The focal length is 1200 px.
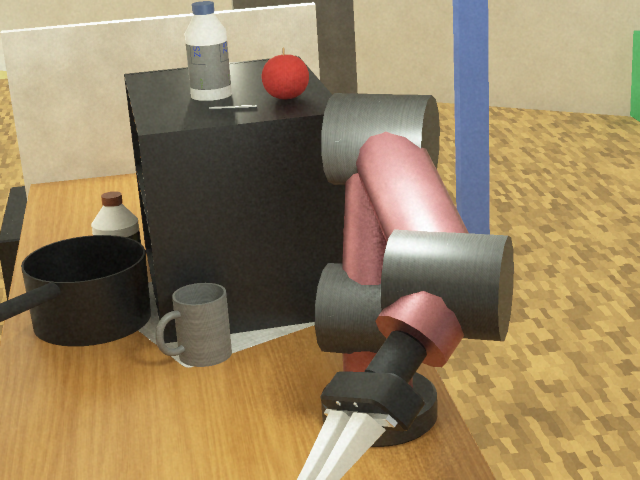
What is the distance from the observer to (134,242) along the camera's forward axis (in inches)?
67.17

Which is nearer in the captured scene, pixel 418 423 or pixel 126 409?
pixel 418 423

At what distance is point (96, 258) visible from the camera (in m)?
1.747

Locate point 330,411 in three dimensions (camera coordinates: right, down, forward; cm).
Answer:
(1.0, 16.1, 112.6)

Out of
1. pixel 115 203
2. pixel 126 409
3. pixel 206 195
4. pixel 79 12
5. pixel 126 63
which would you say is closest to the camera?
pixel 126 409

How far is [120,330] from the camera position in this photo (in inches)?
64.10

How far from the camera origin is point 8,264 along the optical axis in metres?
2.769

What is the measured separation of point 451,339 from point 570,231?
2655mm

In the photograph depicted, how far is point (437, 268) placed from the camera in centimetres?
111.3

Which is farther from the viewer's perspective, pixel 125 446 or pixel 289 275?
pixel 289 275

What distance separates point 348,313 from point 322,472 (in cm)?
27.1

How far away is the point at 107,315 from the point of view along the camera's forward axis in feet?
5.281

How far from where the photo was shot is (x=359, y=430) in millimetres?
1062

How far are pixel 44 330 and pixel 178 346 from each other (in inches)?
8.05

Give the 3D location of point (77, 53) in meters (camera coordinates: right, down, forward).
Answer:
(-0.445, -0.342, 2.198)

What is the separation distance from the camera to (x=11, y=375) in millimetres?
1552

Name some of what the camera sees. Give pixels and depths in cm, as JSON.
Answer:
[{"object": "pot", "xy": [84, 301], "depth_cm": 159.2}]

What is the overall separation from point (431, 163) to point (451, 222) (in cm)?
11.1
